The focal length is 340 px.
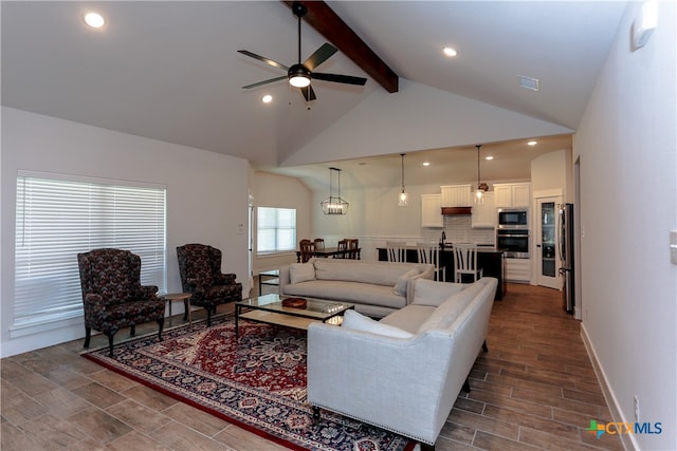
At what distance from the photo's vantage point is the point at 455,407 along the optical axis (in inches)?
101

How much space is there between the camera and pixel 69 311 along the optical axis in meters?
4.13

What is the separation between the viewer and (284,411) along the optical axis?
97.8 inches

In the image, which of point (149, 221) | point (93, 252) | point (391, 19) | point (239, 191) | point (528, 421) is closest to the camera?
point (528, 421)

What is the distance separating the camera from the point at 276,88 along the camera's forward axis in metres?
4.89

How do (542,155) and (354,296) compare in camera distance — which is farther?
(542,155)

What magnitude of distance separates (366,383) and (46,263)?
13.4 feet

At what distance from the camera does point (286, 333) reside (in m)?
4.28

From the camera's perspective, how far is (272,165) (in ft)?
22.9

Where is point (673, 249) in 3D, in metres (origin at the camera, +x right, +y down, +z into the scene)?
(1.31, 0.09, 1.31)

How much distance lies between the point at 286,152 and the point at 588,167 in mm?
4975

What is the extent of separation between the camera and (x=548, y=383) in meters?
2.91

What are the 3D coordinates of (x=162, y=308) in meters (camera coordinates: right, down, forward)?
(-2.09, 0.99, 4.00)

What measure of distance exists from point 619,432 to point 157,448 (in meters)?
2.95

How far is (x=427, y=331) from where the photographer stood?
1.87 meters

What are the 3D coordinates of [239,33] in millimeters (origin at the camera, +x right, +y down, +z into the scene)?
(-1098, -2138, 3740)

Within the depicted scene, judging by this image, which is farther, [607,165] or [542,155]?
[542,155]

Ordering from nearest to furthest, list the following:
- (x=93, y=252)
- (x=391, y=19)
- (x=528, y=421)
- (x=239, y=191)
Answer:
(x=528, y=421), (x=391, y=19), (x=93, y=252), (x=239, y=191)

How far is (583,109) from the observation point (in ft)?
11.3

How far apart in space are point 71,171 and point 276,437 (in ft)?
13.2

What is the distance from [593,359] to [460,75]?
3332mm

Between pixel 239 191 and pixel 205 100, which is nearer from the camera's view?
pixel 205 100

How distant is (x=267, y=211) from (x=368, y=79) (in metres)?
4.94
